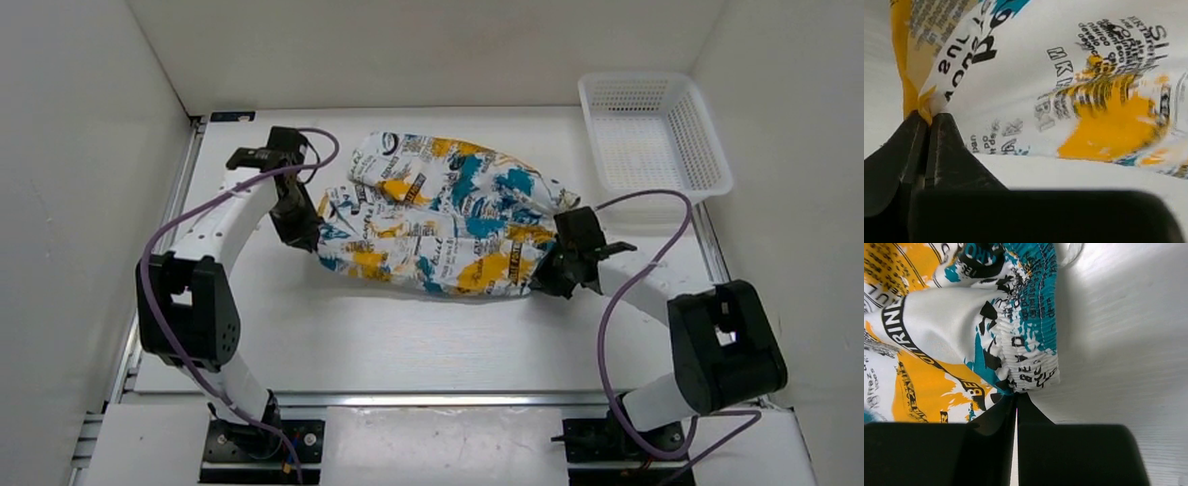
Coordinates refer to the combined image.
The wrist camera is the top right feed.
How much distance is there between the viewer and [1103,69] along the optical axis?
0.254 meters

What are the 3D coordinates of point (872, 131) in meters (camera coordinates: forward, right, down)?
(0.280, -0.107, 0.008)

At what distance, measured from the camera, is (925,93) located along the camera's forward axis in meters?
0.145

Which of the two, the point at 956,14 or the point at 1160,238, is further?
the point at 956,14

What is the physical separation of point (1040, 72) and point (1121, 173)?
6.72 inches

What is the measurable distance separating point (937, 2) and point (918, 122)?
64 millimetres

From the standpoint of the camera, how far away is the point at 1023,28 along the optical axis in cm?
22.4

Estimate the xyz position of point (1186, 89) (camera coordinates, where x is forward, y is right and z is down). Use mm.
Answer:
(281, 98, -21)

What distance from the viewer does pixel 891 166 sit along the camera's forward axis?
0.298ft

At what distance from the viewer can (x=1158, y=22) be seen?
9.82 inches

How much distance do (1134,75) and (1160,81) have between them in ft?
0.065

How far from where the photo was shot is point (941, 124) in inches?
4.94

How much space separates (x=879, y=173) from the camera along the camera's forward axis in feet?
0.286

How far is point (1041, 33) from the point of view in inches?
9.08

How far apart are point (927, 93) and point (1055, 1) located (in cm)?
10.9

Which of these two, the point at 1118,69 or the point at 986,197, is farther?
the point at 1118,69
